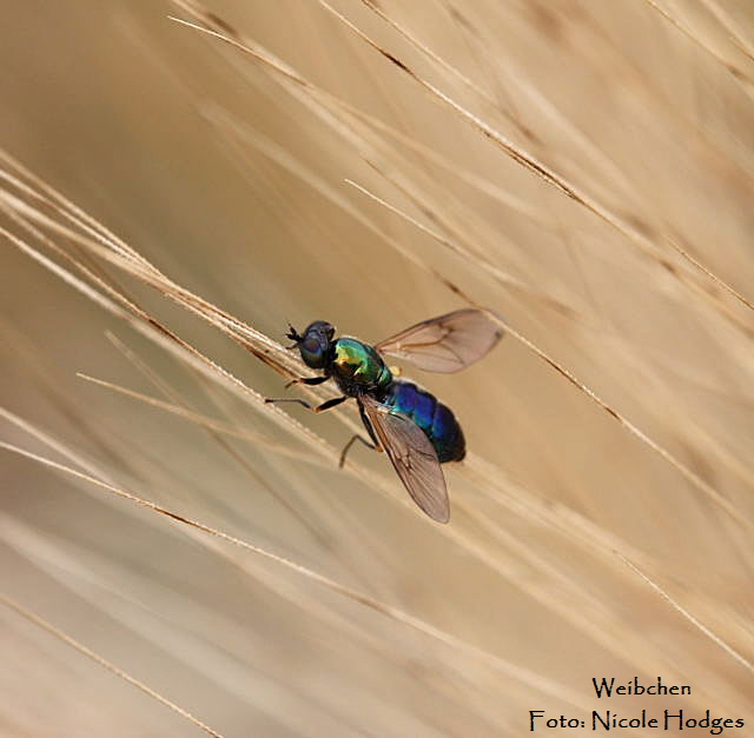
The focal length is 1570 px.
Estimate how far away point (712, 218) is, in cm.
6.1
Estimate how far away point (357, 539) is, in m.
0.067
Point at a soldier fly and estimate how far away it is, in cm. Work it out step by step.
Pixel: (399, 398)
Endpoints: (322, 320), (449, 518)
Size in the image = sqrt((449 - 322)^2 + (518 - 320)^2) = 235 px
Actual size: about 1.0 cm
Depth = focal length * actual size / size in the image = 1570 * 1.0 / 235 = 6.7 cm
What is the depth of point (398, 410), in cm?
6.7
